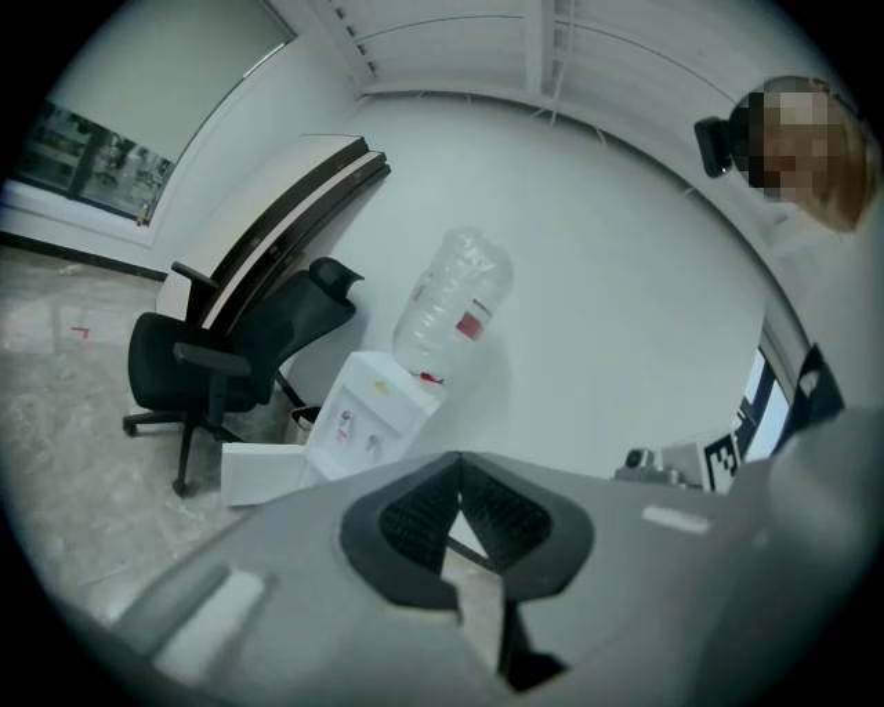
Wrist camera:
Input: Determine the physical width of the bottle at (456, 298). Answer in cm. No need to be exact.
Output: Approx. 25cm
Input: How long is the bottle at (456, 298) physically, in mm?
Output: Approx. 436mm
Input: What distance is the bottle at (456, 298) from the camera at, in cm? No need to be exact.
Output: Approx. 55cm
